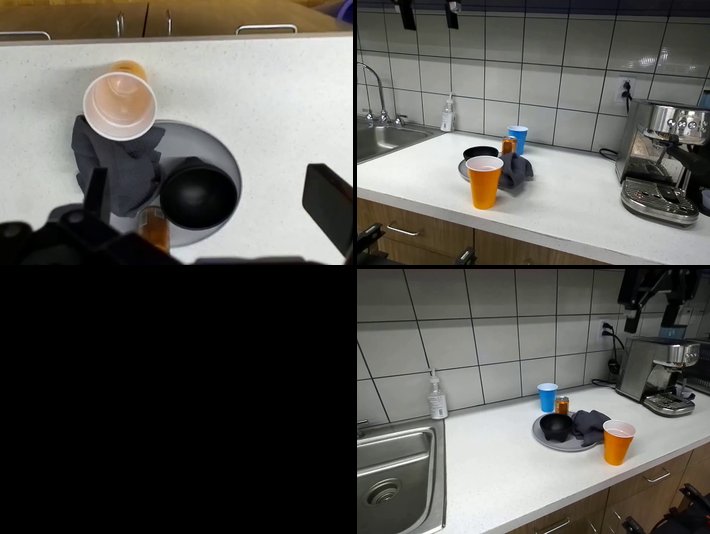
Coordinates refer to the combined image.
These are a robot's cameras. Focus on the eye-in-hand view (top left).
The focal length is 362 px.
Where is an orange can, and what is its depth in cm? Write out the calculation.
Location: (153, 227)
Edge pixels: (139, 229), (169, 229)
Apparent size = 169 − 139 = 30 px
Actual size ≈ 5.0 cm
Depth = focal length × actual size ÷ apparent size = 362 × 5.0 ÷ 30 = 60.3 cm
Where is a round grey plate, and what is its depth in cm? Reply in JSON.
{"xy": [203, 144], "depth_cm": 59.6}
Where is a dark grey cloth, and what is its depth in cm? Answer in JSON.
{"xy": [120, 174], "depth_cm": 52.4}
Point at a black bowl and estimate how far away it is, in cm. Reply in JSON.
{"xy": [199, 197], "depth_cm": 60.2}
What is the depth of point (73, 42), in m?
0.545
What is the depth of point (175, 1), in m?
1.243
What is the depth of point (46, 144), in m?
0.614
